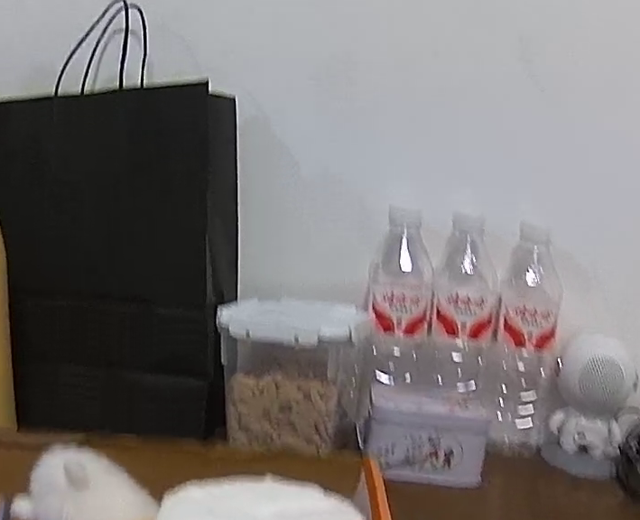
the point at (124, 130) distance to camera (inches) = 22.9
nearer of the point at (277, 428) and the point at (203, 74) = point at (277, 428)
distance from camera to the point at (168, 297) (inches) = 22.9
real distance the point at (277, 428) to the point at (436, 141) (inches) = 12.7
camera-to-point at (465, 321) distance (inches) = 24.5
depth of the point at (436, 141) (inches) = 26.1
